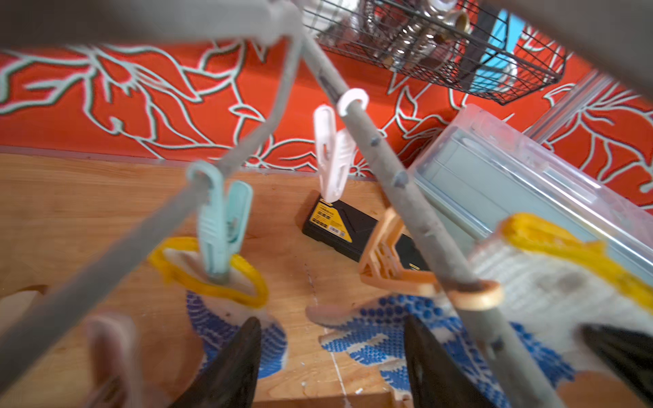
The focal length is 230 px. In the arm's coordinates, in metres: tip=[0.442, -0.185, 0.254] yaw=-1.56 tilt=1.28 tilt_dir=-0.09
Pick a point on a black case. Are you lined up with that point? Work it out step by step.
Black case: pixel (356, 228)
Going straight down, the gripper lands at: (264, 400)
Gap right in the picture ≈ 0.114 m
Gap up in the picture ≈ 0.225 m
Picture right, in the arm's axes = (cos(yaw), sin(yaw)) = (cos(-1.56), sin(-1.56)) = (0.011, -1.000)
Picture up, in the arm's axes = (-sin(yaw), cos(yaw)) = (1.000, 0.011)
Move = gap right * picture right + gap up * picture up = 0.114 * (0.011, -1.000) + 0.225 * (1.000, 0.011) = (0.226, -0.112) m
Goal = tip + move = (0.442, -0.185) + (0.226, -0.112) = (0.668, -0.297) m
Length of the move = sqrt(0.226^2 + (-0.112)^2) = 0.252 m
Lined up (within 0.02 m)? 0.252 >= 0.02, so no
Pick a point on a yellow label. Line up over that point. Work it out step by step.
Yellow label: pixel (327, 217)
Going straight down, the gripper lands at: (264, 400)
Gap right in the picture ≈ 0.059 m
Gap up in the picture ≈ 0.234 m
Picture right, in the arm's axes = (cos(yaw), sin(yaw)) = (cos(-1.56), sin(-1.56)) = (0.011, -1.000)
Picture up, in the arm's axes = (-sin(yaw), cos(yaw)) = (1.000, 0.011)
Move = gap right * picture right + gap up * picture up = 0.059 * (0.011, -1.000) + 0.234 * (1.000, 0.011) = (0.235, -0.056) m
Goal = tip + move = (0.442, -0.185) + (0.235, -0.056) = (0.677, -0.241) m
Length of the move = sqrt(0.235^2 + (-0.056)^2) = 0.242 m
Lined up to begin with (within 0.02 m)? 0.242 >= 0.02, so no
